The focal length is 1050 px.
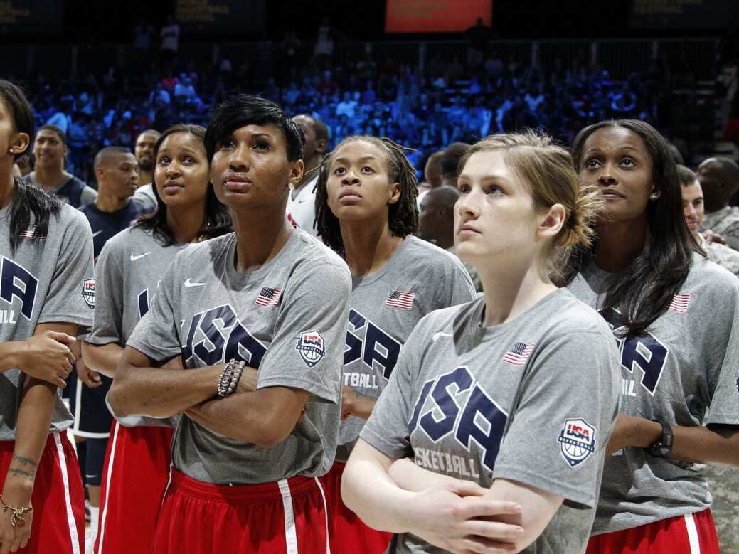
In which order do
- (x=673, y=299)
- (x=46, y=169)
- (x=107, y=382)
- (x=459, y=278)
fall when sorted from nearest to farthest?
(x=673, y=299), (x=459, y=278), (x=107, y=382), (x=46, y=169)

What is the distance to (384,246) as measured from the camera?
3.38 metres

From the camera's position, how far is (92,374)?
13.9ft

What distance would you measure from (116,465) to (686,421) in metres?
2.00

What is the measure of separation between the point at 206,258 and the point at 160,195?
1.23 m

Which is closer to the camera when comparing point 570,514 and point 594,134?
point 570,514

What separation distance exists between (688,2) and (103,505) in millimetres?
15968

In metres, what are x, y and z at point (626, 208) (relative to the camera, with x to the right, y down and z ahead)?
(0.61, -0.16, 2.52)

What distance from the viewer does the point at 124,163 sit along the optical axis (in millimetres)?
5292

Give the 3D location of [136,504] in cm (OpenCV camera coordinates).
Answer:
(-79, 78, 356)

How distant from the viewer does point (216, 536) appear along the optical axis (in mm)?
2485

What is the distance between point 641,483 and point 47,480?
1565mm

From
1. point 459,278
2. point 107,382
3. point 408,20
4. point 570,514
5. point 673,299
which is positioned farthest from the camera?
point 408,20

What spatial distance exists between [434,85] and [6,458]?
1455 cm

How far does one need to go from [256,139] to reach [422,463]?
3.41ft

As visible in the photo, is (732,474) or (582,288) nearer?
(582,288)

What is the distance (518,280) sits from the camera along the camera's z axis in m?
2.01

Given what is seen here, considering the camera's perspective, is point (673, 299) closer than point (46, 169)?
Yes

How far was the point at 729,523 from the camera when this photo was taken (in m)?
3.98

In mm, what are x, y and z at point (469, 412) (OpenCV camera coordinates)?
(181, 245, 1916)

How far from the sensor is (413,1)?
19.2 meters

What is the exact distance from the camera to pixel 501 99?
618 inches

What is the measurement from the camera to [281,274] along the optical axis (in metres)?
2.55
